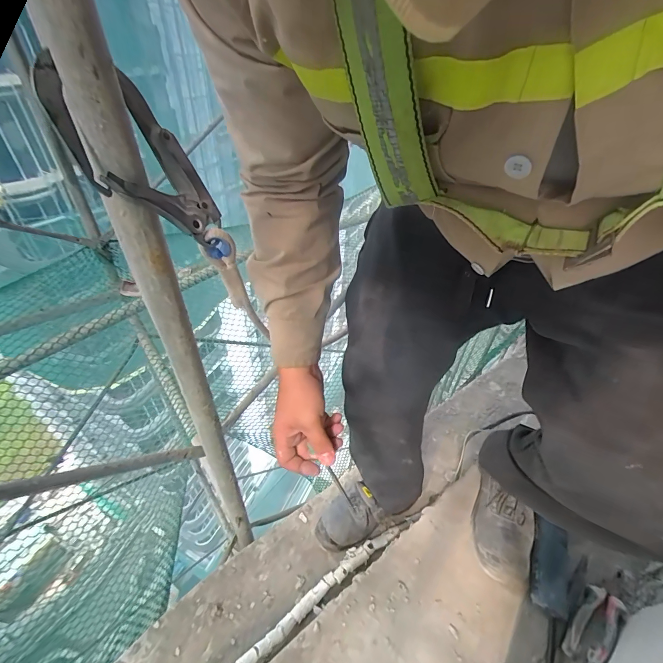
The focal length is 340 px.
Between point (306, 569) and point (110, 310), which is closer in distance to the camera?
point (306, 569)

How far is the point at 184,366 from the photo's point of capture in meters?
0.492

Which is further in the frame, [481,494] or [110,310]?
[110,310]

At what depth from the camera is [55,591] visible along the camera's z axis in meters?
1.010

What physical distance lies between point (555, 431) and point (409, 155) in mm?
384

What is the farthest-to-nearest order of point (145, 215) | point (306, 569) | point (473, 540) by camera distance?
1. point (306, 569)
2. point (473, 540)
3. point (145, 215)

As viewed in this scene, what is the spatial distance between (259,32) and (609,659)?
3.090 feet

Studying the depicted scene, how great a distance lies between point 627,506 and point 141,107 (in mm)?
638

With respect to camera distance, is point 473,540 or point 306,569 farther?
point 306,569

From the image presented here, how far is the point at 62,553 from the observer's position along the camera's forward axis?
3.395ft

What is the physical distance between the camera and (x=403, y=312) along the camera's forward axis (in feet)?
1.674

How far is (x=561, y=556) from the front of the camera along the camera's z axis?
2.136ft

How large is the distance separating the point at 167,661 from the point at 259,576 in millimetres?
222

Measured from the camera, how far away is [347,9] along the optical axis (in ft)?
0.557

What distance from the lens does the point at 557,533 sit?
0.689 metres

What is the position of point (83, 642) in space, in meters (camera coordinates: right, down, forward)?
(-0.761, 0.953, 1.046)

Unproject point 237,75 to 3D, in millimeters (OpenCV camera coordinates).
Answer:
(-72, -197, 263)

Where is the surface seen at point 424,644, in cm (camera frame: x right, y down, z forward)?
(16.2, 54.8, 59.8)

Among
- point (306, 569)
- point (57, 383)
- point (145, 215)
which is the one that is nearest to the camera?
point (145, 215)

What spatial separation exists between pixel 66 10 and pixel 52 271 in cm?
121.5

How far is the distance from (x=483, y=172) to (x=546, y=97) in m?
0.051

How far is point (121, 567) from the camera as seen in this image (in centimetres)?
111.7

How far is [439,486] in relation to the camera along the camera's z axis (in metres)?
1.002
